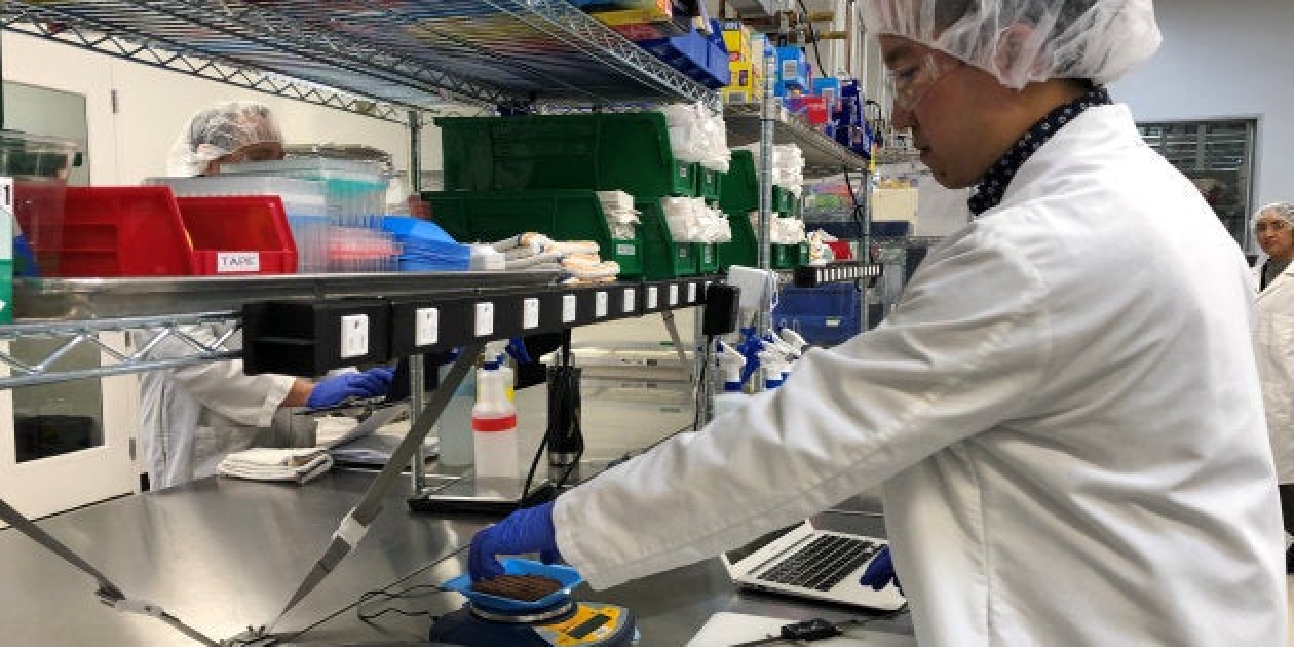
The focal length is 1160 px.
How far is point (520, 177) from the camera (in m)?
1.845
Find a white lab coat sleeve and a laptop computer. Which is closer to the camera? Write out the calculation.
White lab coat sleeve: at (826, 420), depth ≈ 99.5 cm
Laptop computer: at (812, 565), depth ≈ 148.5 cm
Depths: 99.5 < 148.5
Closer: white lab coat sleeve
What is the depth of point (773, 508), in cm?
101.6
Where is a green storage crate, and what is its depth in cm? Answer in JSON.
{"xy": [565, 155], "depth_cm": 181.8}
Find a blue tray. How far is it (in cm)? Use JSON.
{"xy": [518, 569], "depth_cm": 136.8}
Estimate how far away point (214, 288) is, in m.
0.923
